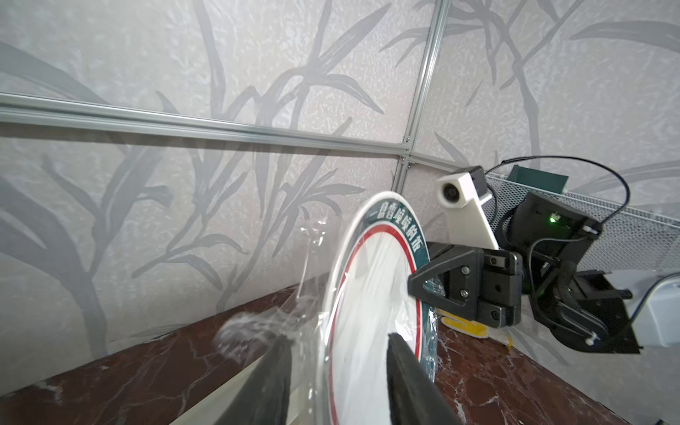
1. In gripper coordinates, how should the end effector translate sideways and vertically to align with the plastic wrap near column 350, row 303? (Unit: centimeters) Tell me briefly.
The gripper should go 0.7 cm right and 2.2 cm down.
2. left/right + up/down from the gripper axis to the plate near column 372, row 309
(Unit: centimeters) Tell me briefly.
Move 2.3 cm right and 4.3 cm down.
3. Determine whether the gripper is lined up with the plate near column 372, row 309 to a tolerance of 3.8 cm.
No.
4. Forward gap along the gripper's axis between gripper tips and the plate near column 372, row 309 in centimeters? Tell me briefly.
Approximately 5.6 cm.
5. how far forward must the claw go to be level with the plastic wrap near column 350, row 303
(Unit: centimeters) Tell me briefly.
4.1 cm.
